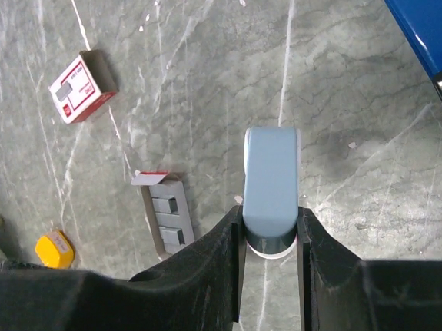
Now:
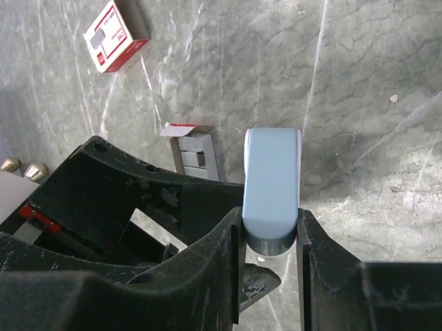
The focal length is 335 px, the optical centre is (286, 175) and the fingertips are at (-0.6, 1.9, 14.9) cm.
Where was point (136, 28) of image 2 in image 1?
[103, 81]
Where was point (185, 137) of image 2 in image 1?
[156, 184]
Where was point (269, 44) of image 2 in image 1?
[236, 98]
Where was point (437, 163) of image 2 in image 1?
[394, 201]
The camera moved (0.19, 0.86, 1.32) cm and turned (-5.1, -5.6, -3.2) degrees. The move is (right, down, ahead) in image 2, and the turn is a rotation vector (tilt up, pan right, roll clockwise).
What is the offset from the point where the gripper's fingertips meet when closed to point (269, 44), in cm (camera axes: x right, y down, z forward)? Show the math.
In image 1: (236, 98)
Lens distortion: small
Without the rotation = (236, 98) rotated by (5.1, 5.6, 3.2) degrees = (274, 65)
Parallax in y = 65 - 44 = 21 px
Pixels from centre = 65 - 175 = -110 px
Depth = (focal length * move down - pixels from centre * move ahead) / parallax = (335 * 0.86 - (-110) * 1.32) / 21 = (288.1 - (-145.2)) / 21 = 433.3 / 21 = 20.6 cm
Right of the camera = (x - centre x) * depth / focal length = (269 - 286) * 20.6 / 335 = -1.0 cm
Down from the camera = (y - centre y) * depth / focal length = (44 - 175) * 20.6 / 335 = -8.1 cm
From the fingertips = (right, down, depth) - fingertips = (-1.0, -8.1, 20.6) - (-0.6, 1.9, 14.9) = (-0.4, -10.0, 5.7) cm
Between the fingers? no
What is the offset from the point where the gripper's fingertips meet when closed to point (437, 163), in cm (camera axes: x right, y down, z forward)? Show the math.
In image 1: (394, 201)
Lens distortion: small
Without the rotation = (394, 201) rotated by (5.1, 5.6, 3.2) degrees = (430, 179)
Parallax in y = 179 - 163 = 16 px
Pixels from centre = 179 - 175 = 4 px
Depth = (focal length * move down - pixels from centre * move ahead) / parallax = (335 * 0.86 - 4 * 1.32) / 16 = (288.1 - 5.28) / 16 = 282.82 / 16 = 17.7 cm
Right of the camera = (x - centre x) * depth / focal length = (437 - 286) * 17.7 / 335 = 8.0 cm
Down from the camera = (y - centre y) * depth / focal length = (163 - 175) * 17.7 / 335 = -0.6 cm
From the fingertips = (right, down, depth) - fingertips = (8.0, -0.6, 17.7) - (-0.6, 1.9, 14.9) = (8.6, -2.5, 2.8) cm
Between the fingers? no
